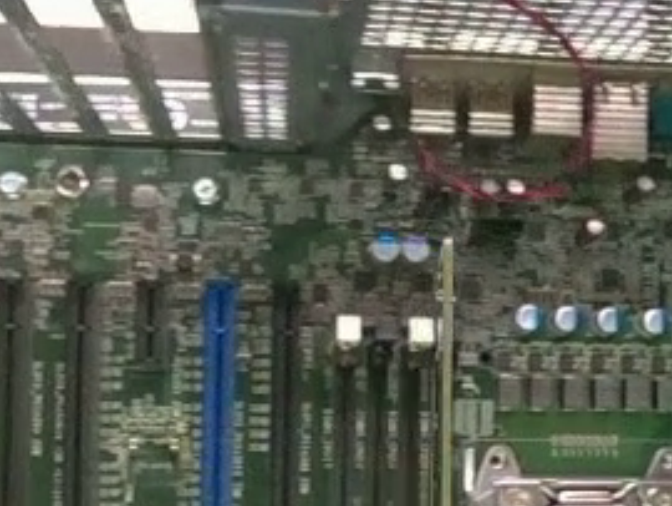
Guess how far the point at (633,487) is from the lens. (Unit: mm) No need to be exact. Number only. 299
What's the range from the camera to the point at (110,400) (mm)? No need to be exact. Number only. 297
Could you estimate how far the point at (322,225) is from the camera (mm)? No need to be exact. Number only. 310
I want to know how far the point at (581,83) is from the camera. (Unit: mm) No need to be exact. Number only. 292
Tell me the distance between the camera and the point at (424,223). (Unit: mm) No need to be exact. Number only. 311
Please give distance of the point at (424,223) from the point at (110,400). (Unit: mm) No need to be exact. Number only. 111
